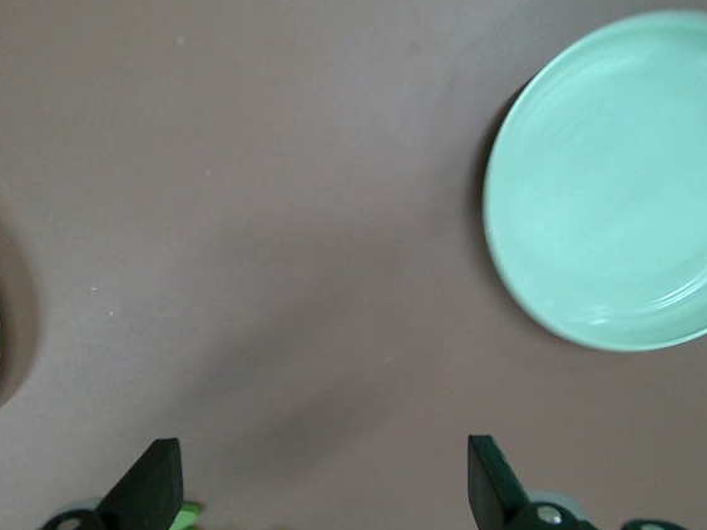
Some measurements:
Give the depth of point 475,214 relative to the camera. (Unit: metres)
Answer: About 0.313 metres from the camera.
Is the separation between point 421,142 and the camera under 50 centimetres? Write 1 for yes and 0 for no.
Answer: 1
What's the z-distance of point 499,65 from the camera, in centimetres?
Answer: It's 29.6 centimetres away.
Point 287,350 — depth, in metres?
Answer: Estimated at 0.331 metres.
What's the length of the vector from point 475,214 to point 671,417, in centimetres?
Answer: Close to 20.6 centimetres.
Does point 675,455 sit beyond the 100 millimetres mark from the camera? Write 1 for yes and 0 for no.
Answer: 1
